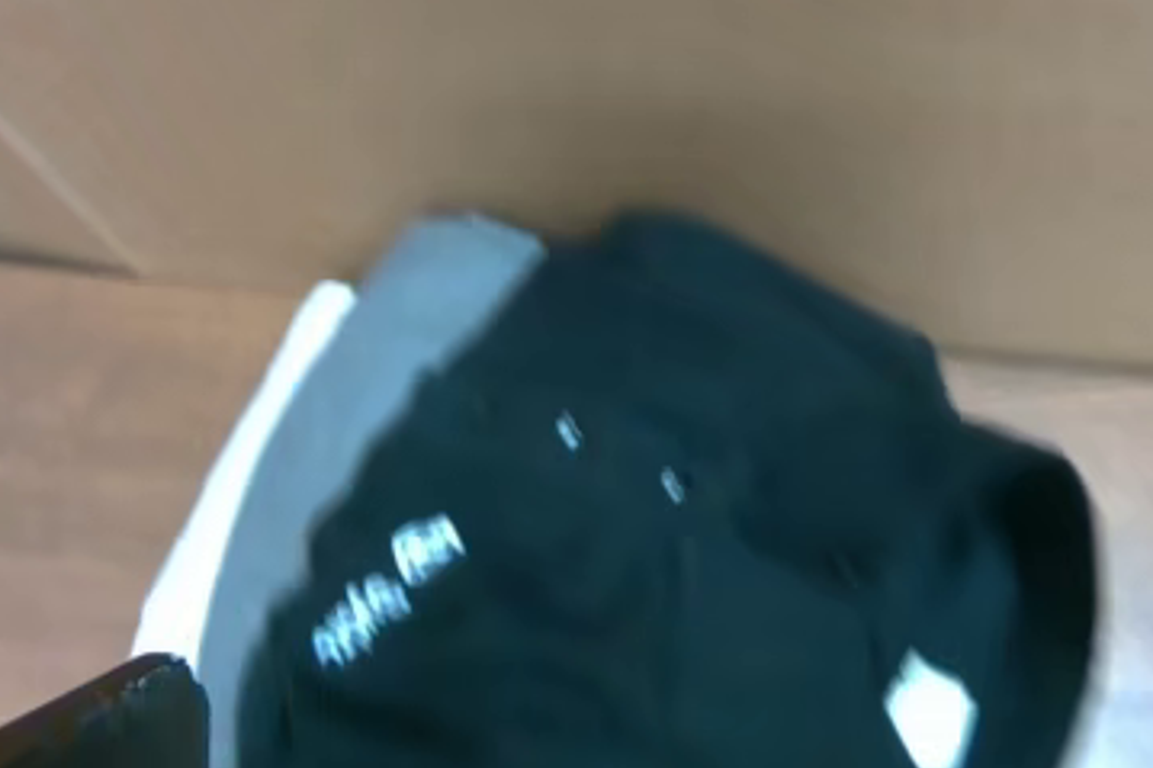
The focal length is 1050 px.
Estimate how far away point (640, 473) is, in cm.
34.4
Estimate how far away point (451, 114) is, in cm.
41.1
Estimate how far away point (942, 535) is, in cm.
34.8
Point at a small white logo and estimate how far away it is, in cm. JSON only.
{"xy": [428, 551], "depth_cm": 33.3}
